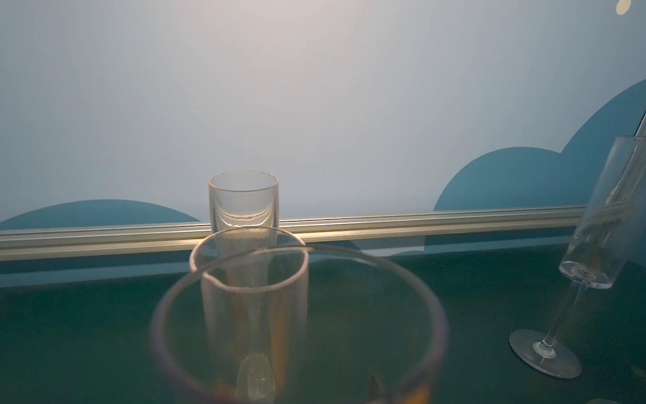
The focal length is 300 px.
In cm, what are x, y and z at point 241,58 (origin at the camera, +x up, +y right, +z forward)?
(17.3, -10.8, 39.2)

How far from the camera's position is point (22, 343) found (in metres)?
0.307

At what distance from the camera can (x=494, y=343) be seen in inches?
15.33

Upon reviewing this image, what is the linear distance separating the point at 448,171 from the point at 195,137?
1.378 ft

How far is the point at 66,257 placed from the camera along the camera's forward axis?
356mm

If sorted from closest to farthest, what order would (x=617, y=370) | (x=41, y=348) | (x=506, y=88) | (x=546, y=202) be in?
(x=41, y=348) → (x=617, y=370) → (x=506, y=88) → (x=546, y=202)

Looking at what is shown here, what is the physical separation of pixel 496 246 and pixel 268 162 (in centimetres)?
47.4

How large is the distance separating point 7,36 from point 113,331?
337 millimetres

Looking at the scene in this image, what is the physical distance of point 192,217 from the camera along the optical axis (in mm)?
440

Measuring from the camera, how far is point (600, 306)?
48.5 cm

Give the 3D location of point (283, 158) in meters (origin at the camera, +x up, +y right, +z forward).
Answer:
(0.059, -0.062, 0.452)

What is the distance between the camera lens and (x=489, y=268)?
55.5 cm

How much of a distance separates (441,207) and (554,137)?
0.758 feet

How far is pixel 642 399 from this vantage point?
0.339 m

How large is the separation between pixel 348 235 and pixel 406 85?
0.229 meters

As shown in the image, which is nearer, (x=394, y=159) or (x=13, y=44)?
(x=13, y=44)

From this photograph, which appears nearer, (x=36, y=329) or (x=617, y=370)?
(x=36, y=329)

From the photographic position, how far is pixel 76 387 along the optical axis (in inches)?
10.57

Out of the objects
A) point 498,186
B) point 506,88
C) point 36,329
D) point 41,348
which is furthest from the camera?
point 498,186

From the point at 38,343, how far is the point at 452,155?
63.5 cm

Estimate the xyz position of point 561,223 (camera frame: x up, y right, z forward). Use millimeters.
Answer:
(-40, 447, 609)

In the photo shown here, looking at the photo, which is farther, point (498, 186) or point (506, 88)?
point (498, 186)

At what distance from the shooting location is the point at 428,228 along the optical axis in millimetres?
527
